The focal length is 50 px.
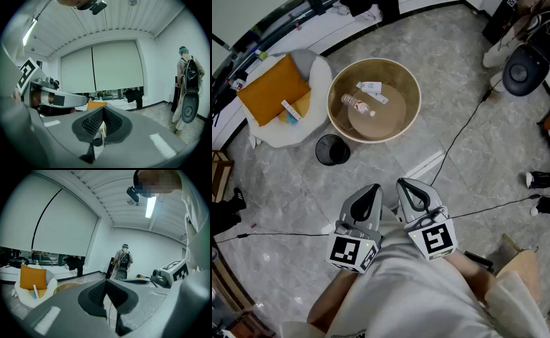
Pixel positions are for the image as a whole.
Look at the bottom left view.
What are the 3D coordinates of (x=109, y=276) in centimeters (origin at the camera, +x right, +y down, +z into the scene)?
(16.4, 98.9, 206.5)

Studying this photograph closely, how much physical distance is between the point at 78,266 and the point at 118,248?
1.90m

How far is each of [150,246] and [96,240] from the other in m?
2.34

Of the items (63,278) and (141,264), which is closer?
(63,278)

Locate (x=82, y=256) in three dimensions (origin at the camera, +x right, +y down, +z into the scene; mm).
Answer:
(-954, 103, 1993)

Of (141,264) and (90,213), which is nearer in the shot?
(90,213)

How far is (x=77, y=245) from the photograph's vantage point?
150.2 cm

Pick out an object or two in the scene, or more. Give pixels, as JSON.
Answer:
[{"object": "person", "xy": [124, 259]}]

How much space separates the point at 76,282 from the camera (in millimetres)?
789

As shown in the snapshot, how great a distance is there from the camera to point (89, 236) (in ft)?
5.85

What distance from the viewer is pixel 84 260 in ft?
6.36

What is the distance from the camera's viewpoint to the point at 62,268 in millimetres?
1151

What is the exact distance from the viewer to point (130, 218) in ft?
5.62

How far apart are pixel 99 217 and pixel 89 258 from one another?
1762 mm

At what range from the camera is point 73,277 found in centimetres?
139.4

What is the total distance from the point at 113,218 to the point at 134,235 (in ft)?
4.23

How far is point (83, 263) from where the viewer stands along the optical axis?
1.71 m

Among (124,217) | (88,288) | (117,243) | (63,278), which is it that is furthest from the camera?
(117,243)
